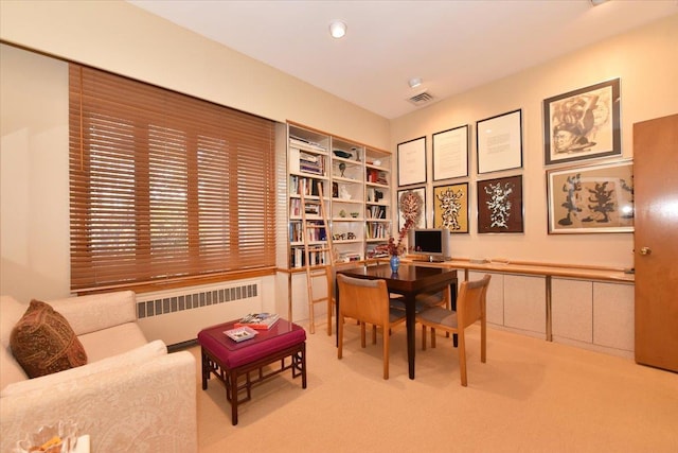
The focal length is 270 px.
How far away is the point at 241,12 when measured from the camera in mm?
2457

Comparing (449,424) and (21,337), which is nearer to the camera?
(21,337)

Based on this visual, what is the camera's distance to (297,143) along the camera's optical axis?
3.54 m

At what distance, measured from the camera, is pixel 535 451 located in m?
1.50

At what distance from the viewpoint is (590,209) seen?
2.95 meters

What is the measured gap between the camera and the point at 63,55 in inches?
81.6

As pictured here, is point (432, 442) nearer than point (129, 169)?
Yes

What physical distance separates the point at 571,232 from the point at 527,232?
43 centimetres

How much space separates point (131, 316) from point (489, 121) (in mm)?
4591

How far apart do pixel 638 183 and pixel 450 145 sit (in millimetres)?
2080

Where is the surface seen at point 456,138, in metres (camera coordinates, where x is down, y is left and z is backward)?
(-1.30, -1.72, -4.00)

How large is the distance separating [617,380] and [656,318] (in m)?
0.70

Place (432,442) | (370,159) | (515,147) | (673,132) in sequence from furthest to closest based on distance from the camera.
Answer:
(370,159) > (515,147) > (673,132) > (432,442)

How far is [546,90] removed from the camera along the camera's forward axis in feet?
10.6

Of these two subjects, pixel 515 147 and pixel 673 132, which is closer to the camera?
pixel 673 132

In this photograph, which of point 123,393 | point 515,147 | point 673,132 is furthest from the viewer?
point 515,147

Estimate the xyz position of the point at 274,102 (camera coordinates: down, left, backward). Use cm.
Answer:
(-153, 79, -335)

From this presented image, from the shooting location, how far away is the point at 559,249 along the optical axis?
315 centimetres

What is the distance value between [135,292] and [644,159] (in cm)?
473

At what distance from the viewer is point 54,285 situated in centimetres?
217

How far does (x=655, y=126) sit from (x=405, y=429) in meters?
3.25

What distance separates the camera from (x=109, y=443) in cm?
108

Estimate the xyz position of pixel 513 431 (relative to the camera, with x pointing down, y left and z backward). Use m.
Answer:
(1.24, -1.05, -1.64)
